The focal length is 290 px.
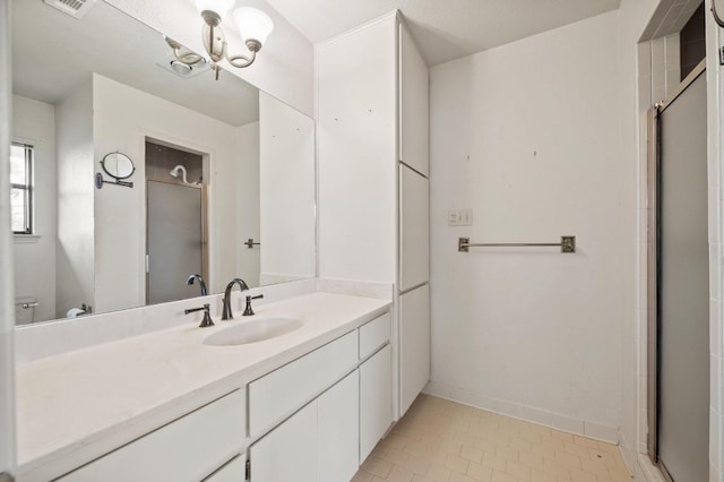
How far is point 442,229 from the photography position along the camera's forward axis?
7.16ft

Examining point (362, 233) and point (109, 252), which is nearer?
point (109, 252)

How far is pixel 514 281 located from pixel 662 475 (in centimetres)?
107

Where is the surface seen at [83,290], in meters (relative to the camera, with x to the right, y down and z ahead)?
(-0.94, 0.17, 0.98)

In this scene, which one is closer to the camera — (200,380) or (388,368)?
(200,380)

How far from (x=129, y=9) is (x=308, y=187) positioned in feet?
3.62

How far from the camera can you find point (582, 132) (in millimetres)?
1791

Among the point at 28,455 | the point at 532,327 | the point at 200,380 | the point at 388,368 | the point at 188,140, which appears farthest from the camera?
the point at 532,327

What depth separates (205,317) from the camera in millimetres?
1206

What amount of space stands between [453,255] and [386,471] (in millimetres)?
1376

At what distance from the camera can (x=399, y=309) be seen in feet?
5.57

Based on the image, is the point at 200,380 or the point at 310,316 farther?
the point at 310,316

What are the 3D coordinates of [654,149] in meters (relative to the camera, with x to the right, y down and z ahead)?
(1.38, -0.43, 1.37)

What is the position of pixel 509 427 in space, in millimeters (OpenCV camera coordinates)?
(943, 1189, 1859)

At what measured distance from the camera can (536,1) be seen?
1.62 meters

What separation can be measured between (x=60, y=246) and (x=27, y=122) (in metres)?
0.38

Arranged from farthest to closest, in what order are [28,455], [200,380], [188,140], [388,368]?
[388,368], [188,140], [200,380], [28,455]

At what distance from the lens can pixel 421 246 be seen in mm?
2041

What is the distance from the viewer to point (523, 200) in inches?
76.2

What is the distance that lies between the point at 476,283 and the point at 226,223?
5.49 feet

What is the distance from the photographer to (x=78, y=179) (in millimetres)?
986

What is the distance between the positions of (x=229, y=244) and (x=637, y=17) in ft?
7.60

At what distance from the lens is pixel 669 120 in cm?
129
